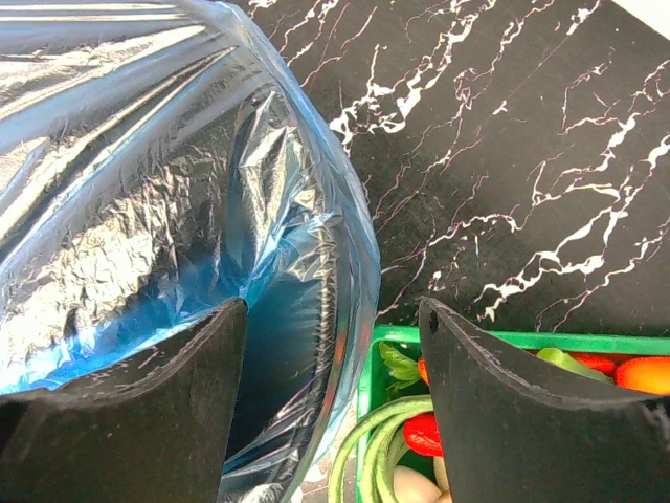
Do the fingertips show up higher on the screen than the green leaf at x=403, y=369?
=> Yep.
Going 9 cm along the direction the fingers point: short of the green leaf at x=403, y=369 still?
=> nope
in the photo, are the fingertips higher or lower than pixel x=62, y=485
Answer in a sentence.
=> In the photo, the fingertips appear higher than pixel x=62, y=485.
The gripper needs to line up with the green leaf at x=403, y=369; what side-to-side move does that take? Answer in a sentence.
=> It comes to 5.6 cm right.
